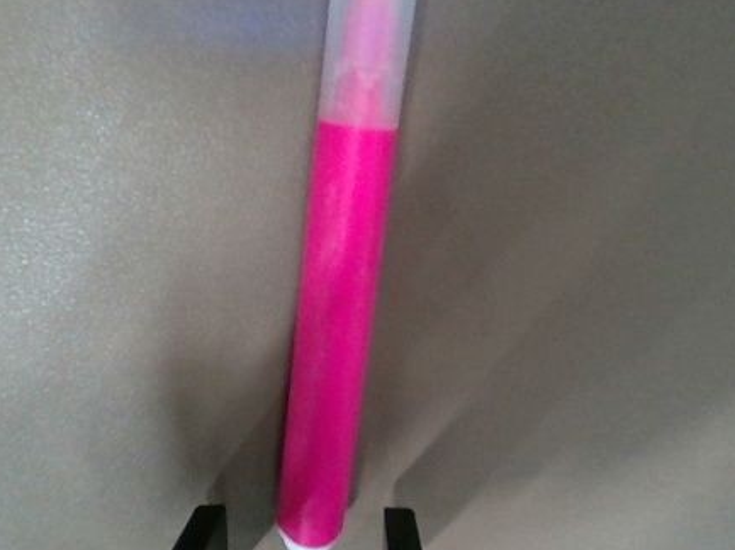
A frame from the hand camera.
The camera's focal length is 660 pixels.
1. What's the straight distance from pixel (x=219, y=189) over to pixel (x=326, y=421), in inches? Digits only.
2.1
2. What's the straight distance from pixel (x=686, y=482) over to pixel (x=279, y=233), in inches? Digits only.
4.6
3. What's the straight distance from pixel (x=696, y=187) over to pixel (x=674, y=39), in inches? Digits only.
1.2
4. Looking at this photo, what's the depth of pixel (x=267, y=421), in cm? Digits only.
14.8
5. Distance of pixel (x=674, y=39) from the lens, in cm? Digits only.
13.1
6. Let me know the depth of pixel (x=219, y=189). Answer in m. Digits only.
0.132
